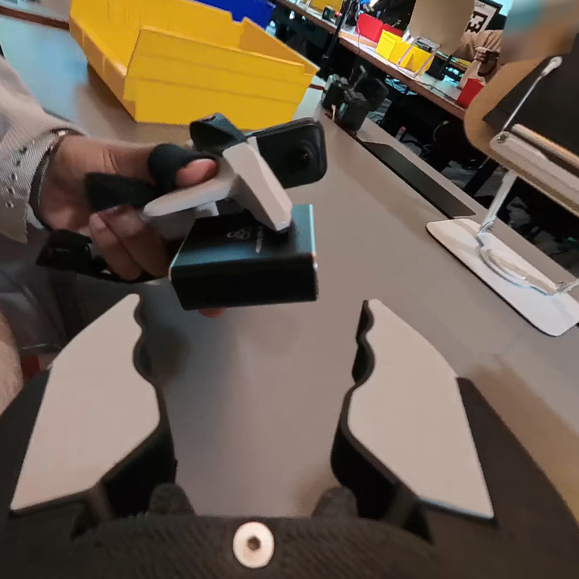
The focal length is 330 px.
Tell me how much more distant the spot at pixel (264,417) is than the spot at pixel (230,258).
With the spot at pixel (230,258) set to zero depth, the spot at pixel (264,417) sits at 3.5 inches.

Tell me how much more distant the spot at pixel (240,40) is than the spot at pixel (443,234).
With the spot at pixel (443,234) set to zero depth, the spot at pixel (240,40) sits at 3.7 inches.

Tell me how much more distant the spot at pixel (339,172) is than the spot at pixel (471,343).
With the spot at pixel (471,343) set to zero depth, the spot at pixel (339,172) sits at 8.1 inches.

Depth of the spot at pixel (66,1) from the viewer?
The z-distance from the camera to the spot at pixel (66,1) is 25.6 inches.

